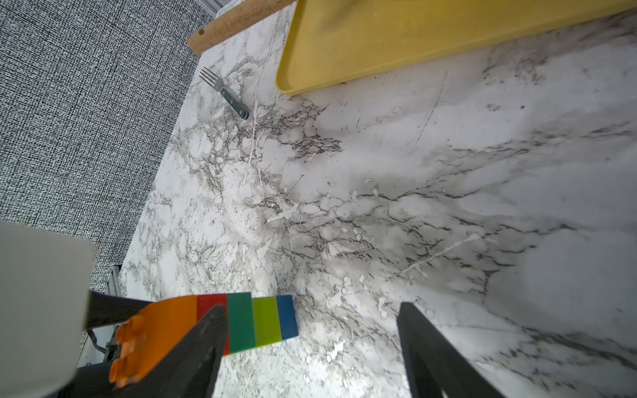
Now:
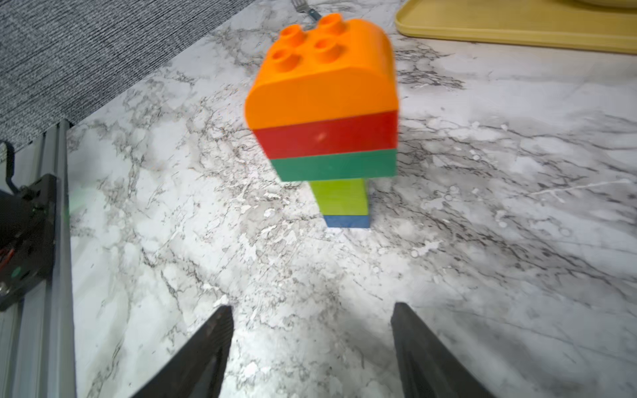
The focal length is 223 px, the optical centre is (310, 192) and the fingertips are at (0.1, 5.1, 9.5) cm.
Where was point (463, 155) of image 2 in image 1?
[349, 237]
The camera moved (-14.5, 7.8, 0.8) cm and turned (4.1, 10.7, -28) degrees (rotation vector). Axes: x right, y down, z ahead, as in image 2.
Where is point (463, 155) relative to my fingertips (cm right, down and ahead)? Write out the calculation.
In image 1: (349, 237)
Lens distortion: small
Corrected for the turn = (349, 237) rotated by (-4.1, -10.7, 28) degrees = (279, 256)
Shift in x = 279 − 463 = -184 px
Pixels from centre = 279 − 310 = -31 px
Depth = (focal length × move right − pixels from centre × move ahead) ÷ shift = (223 × (-14.5) − (-31) × 0.8) ÷ (-184) = (-3233.5 − (-24.8)) ÷ (-184) = -3208.7 ÷ (-184) = 17.4 cm
Right of the camera ≈ 12.0 cm
Down from the camera ≈ -2.7 cm
From the fingertips = (right, down, depth) − fingertips = (12.0, -2.7, 17.4) − (0.1, 5.1, 9.5) = (11.9, -7.8, 7.9) cm
Between the fingers? no
